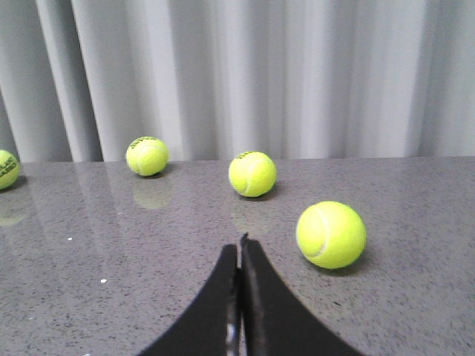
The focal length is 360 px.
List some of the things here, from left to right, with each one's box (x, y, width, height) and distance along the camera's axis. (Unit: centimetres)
- yellow tennis ball: [125, 136, 43, 41], 59.2 cm
- yellow tennis ball: [229, 151, 48, 46], 49.4 cm
- yellow tennis ball: [296, 201, 70, 68], 34.4 cm

